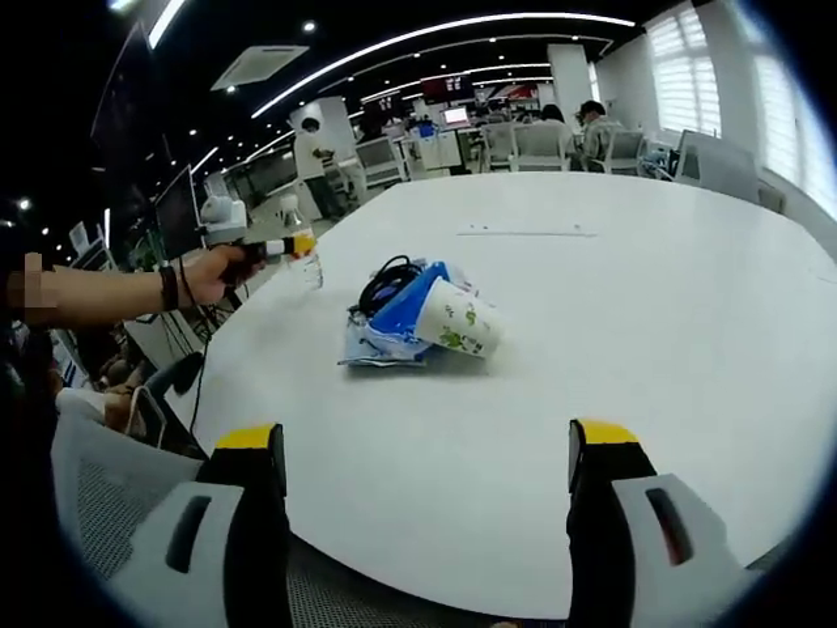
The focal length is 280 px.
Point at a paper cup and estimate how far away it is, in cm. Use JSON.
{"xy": [458, 321], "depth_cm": 25.9}
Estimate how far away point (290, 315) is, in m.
0.461
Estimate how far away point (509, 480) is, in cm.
18.0
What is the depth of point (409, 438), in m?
0.233
